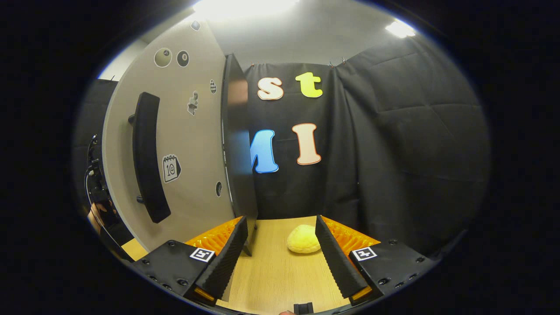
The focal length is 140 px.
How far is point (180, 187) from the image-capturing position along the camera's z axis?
168 millimetres

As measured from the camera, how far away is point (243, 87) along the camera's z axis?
522mm

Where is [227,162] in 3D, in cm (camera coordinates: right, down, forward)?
(-14.3, 0.4, 35.4)

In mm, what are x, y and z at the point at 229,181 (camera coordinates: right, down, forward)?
(-141, 65, 359)

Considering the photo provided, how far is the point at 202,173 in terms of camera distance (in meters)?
0.24

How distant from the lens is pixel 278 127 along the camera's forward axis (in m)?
0.83

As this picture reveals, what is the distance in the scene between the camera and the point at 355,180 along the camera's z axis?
78.4 centimetres

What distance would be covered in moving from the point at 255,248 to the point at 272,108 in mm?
888

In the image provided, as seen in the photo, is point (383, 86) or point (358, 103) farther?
point (358, 103)

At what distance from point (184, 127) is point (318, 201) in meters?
0.85

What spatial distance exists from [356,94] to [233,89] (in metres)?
0.77

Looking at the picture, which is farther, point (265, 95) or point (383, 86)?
point (265, 95)

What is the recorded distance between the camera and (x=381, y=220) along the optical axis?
23.98 inches

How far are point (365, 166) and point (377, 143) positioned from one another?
0.561 feet

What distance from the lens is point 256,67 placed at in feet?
2.81

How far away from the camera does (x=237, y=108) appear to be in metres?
0.45

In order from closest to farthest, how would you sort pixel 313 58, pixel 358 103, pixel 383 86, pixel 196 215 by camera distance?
pixel 196 215
pixel 383 86
pixel 358 103
pixel 313 58

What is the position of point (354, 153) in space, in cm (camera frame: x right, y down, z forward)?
(45.8, -5.0, 78.4)

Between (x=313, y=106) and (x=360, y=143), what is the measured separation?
0.41 metres

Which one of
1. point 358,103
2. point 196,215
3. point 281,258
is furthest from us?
point 358,103

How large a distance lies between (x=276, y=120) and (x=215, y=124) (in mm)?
578

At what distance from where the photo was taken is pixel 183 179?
0.18 m
